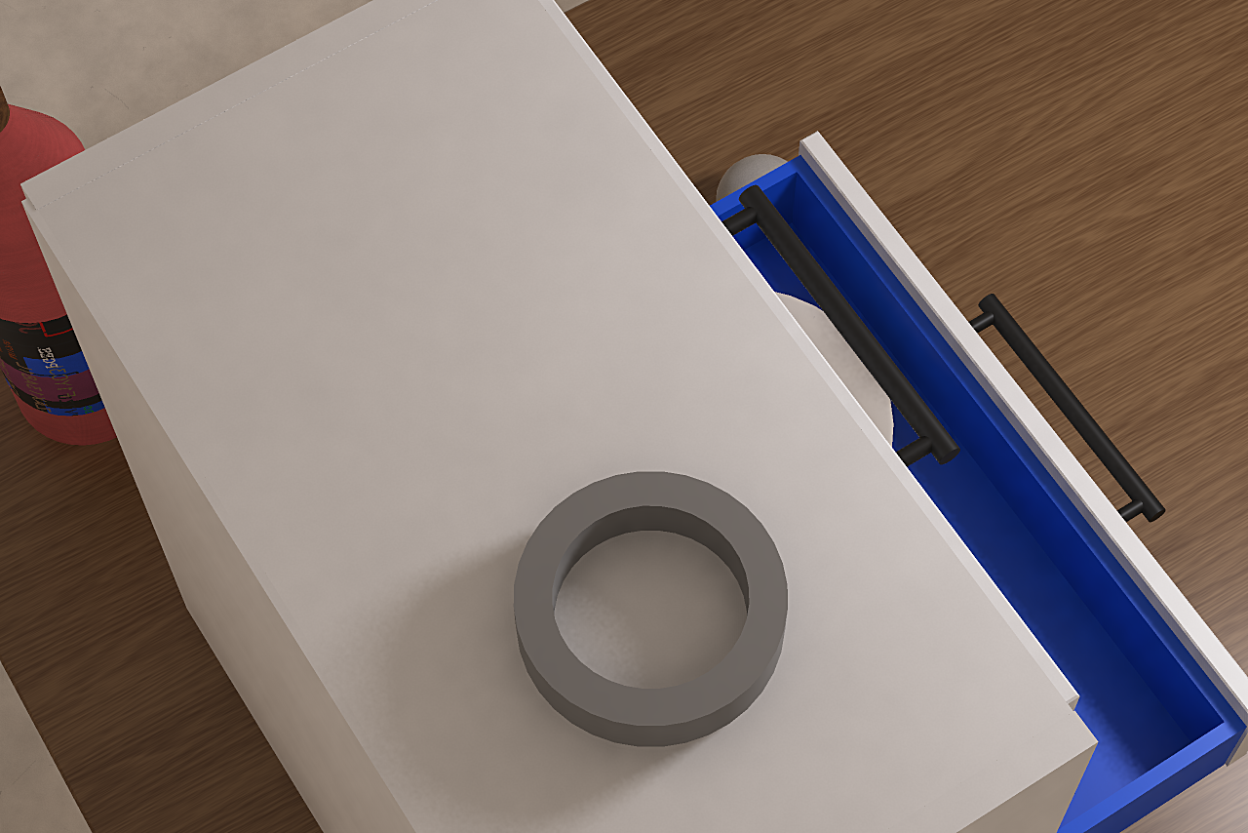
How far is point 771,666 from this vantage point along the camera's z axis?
1.04m

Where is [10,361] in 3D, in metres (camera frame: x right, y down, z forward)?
(-0.347, -0.031, 1.521)

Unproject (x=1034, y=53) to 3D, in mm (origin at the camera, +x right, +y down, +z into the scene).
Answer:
(263, -232, 1723)

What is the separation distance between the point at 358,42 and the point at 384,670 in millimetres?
293

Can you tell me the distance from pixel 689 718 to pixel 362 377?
206 millimetres

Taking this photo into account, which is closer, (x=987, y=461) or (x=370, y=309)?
(x=370, y=309)

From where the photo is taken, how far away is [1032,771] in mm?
1030

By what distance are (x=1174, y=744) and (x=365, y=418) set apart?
52.8 centimetres

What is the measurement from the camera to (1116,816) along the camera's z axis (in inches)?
53.00

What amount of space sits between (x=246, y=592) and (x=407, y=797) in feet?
0.52

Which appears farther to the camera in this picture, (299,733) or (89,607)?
(89,607)

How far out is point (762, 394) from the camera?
110.2cm

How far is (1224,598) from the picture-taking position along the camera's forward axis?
155.8cm

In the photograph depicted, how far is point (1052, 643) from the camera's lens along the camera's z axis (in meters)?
1.43

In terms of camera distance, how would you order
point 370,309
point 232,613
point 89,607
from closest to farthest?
point 370,309 → point 232,613 → point 89,607

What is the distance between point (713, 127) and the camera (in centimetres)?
170.0

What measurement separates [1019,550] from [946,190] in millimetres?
309

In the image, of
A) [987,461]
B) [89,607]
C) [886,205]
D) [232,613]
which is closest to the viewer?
[232,613]

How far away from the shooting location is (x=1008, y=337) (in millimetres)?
1471

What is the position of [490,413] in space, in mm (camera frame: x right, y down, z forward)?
(-54, -1, 1099)

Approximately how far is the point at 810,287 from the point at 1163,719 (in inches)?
14.79

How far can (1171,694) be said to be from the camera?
139.8 cm

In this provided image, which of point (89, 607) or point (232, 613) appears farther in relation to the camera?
point (89, 607)
